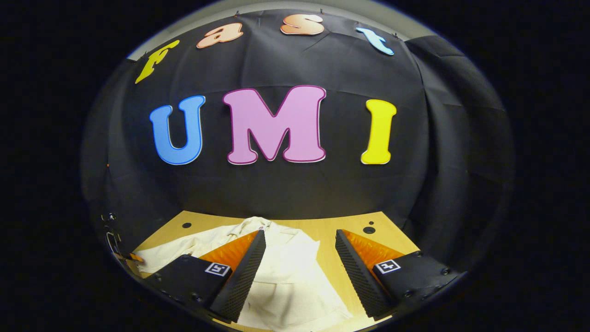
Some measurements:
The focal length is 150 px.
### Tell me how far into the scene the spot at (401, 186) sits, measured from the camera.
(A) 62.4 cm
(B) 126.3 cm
A

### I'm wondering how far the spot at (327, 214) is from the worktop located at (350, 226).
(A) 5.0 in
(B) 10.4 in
A

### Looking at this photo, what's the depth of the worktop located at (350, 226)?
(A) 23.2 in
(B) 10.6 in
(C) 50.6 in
A

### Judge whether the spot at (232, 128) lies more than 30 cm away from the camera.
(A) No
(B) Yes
B

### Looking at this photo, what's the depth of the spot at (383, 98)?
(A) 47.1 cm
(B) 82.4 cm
A

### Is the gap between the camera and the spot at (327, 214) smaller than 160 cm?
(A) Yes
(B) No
A

